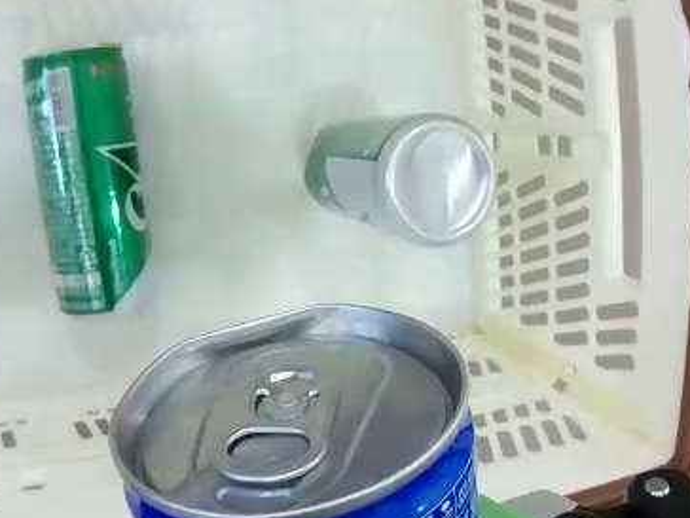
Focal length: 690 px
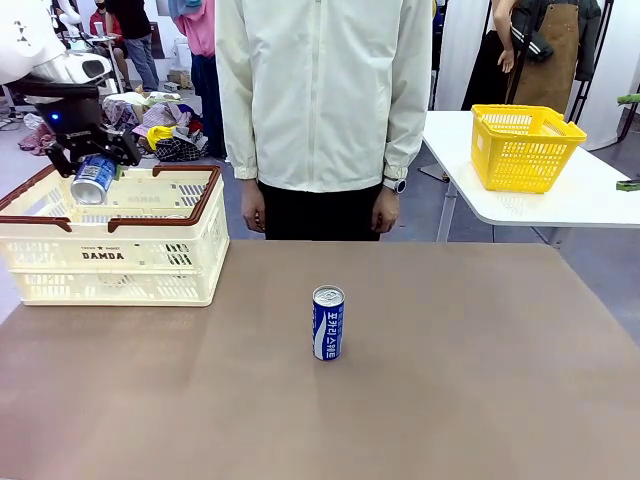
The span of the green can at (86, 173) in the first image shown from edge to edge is 1.9 inches.
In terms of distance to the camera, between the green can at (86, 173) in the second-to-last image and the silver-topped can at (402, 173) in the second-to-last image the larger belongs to the green can.
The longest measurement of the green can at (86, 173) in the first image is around 5.0 inches.
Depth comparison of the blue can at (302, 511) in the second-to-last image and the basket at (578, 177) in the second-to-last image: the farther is the basket.
